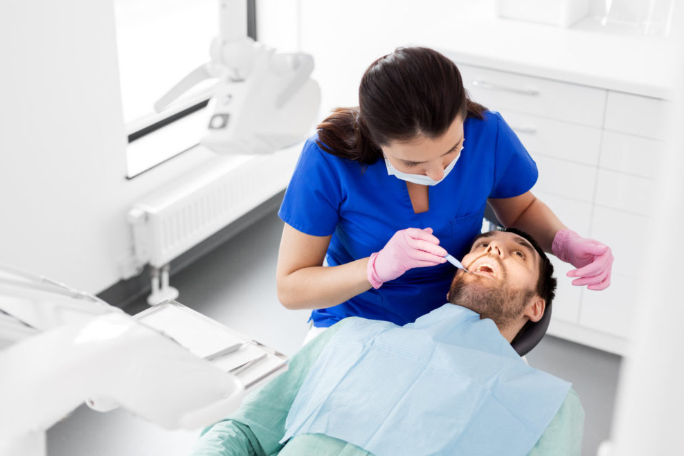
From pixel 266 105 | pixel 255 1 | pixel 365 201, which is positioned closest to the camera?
pixel 266 105

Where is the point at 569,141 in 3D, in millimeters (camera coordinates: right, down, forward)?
(745, -283, 2448)

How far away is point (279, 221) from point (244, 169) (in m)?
0.40

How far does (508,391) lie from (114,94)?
67.3 inches

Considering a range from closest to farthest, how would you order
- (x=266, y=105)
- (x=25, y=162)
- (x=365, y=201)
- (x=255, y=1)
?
(x=266, y=105) → (x=365, y=201) → (x=25, y=162) → (x=255, y=1)

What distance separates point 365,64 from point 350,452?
85.1 inches

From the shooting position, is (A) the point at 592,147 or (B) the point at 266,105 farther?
(A) the point at 592,147

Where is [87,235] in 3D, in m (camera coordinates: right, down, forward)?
(-0.89, 0.03, 2.61)

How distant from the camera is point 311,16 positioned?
330 cm

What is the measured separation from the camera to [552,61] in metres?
2.42

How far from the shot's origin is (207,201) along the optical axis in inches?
117

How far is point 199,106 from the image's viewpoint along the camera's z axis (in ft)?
10.6

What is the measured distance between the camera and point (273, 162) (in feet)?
11.0

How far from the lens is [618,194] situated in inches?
96.1

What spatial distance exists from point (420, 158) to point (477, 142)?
0.29m

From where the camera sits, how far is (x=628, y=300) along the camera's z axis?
8.38 ft

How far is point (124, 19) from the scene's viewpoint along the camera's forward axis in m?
3.01

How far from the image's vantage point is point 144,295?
292 cm

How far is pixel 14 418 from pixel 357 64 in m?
2.86

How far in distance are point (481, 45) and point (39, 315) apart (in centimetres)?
210

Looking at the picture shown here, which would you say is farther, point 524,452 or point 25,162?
point 25,162

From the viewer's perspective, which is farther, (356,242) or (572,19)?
(572,19)

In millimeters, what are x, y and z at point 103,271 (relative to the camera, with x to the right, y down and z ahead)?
(-869, 159, 2722)
